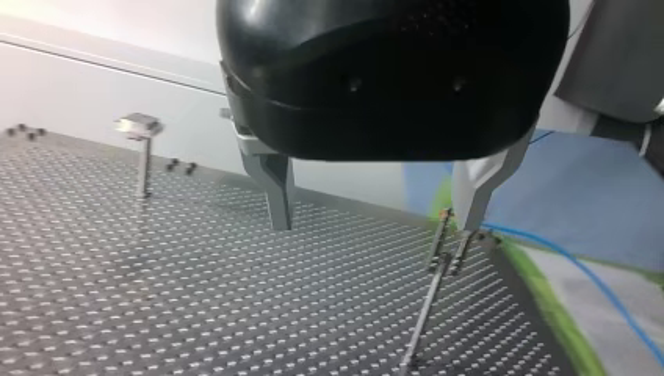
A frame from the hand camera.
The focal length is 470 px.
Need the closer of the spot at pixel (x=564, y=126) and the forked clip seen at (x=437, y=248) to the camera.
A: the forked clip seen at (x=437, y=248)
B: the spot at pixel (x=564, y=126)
A
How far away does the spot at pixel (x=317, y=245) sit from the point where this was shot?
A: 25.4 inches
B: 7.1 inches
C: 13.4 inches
A
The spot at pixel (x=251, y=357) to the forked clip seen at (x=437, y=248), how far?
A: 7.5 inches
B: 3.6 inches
A
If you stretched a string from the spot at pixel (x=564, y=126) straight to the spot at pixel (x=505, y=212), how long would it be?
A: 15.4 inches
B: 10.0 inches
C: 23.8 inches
C
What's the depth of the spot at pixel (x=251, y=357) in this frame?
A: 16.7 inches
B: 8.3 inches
A
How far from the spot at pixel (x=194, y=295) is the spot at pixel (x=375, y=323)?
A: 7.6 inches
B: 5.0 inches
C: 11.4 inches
A
